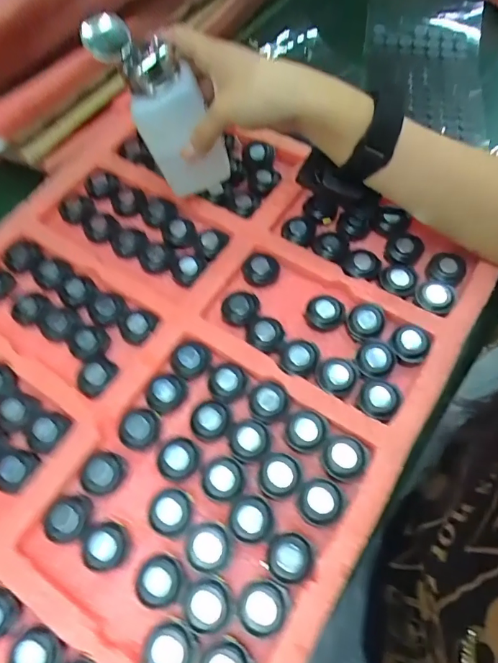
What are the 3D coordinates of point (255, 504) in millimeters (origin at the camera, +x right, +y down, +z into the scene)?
(4, 112, 283)

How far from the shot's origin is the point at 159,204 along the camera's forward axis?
392mm

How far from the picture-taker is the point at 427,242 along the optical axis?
1.183ft

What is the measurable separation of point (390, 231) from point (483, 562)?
25.5cm

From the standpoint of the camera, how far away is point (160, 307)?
1.138 ft

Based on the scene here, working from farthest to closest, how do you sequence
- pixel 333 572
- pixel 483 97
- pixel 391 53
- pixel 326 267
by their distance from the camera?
pixel 483 97
pixel 391 53
pixel 326 267
pixel 333 572

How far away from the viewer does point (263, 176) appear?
0.400 meters

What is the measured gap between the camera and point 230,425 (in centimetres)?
30.4

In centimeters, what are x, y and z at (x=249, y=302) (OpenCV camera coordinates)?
(0.0, -2.3, 34.6)

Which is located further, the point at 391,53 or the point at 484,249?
the point at 391,53

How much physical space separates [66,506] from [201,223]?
249 mm

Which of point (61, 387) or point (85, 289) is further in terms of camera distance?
point (85, 289)

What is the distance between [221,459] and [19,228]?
271mm

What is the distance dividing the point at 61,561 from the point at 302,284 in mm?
261

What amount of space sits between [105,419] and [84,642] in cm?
12.9

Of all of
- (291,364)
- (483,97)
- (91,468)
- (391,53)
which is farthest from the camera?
(483,97)

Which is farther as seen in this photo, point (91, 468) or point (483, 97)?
point (483, 97)

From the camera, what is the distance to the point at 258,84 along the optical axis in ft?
0.972

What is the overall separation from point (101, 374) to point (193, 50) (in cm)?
23.9

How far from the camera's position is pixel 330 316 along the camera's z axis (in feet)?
1.095

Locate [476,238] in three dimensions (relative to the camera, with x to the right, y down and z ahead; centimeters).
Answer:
(17.7, -7.3, 34.2)

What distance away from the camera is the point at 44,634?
0.251 meters

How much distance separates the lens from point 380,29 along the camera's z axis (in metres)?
0.487
